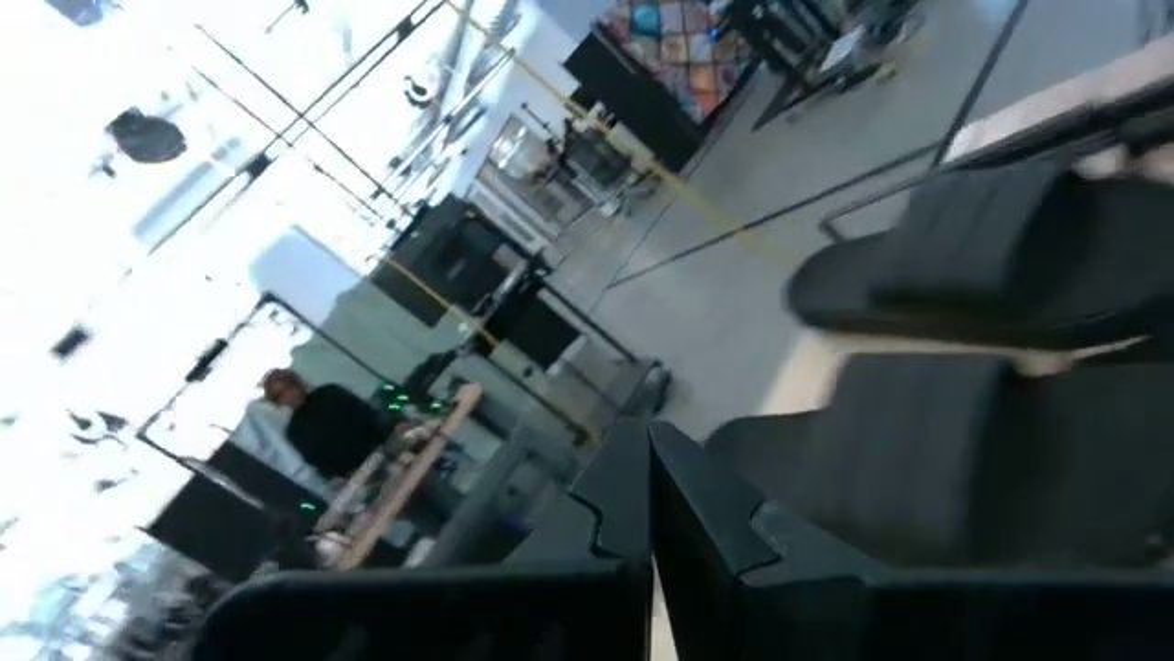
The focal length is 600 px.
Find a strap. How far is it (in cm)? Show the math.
Location: (899, 432)
Edges: (816, 426), (974, 466)
Apparent span = sqrt((974 - 816)^2 + (466 - 426)^2) = 163 px
Actual span: about 7.1 cm
Depth = focal length * actual span / apparent span = 600 * 7.1 / 163 = 26.1 cm
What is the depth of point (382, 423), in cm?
301.0
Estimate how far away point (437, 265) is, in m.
3.01
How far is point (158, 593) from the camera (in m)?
3.44
